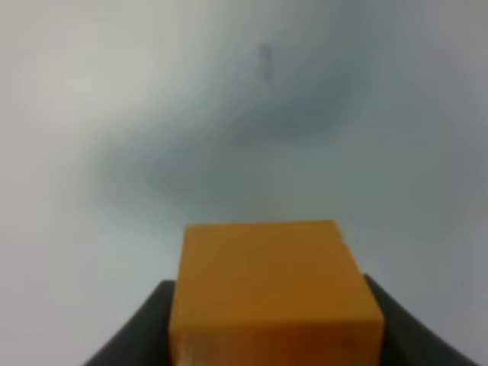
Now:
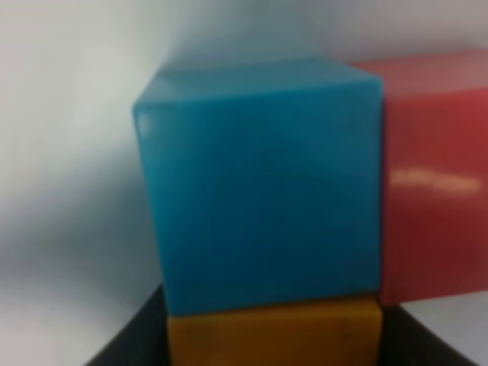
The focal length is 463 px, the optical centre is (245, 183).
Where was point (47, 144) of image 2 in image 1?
out of view
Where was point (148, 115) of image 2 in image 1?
moved
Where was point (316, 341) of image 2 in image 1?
out of view
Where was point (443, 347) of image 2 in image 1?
on the gripper
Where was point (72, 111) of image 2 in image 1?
out of view
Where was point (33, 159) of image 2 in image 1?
out of view
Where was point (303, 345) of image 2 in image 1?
out of view
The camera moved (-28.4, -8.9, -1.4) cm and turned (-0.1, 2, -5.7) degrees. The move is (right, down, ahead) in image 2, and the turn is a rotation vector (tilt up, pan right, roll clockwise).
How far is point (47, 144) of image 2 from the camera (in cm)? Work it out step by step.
Same point in image 1: out of view, so can't triangulate
Depth by eye ≈ 11.2 cm
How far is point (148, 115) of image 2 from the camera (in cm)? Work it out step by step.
Same point in image 1: it moved, so can't triangulate
Depth by eye ≈ 8.3 cm
